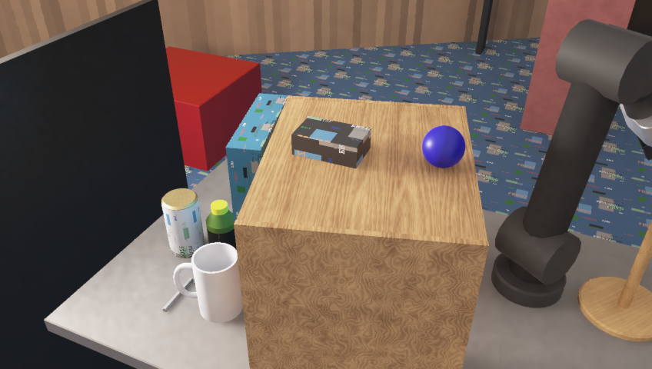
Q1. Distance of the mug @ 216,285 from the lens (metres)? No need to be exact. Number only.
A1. 0.90

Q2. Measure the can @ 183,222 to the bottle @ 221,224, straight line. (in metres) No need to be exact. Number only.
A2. 0.07

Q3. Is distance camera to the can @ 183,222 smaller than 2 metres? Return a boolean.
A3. true

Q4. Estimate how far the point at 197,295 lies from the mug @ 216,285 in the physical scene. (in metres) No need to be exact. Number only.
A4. 0.06

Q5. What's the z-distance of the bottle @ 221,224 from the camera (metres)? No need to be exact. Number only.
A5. 1.03

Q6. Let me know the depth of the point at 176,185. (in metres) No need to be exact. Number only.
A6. 1.54

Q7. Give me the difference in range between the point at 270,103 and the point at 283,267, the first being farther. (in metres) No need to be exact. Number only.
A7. 0.28

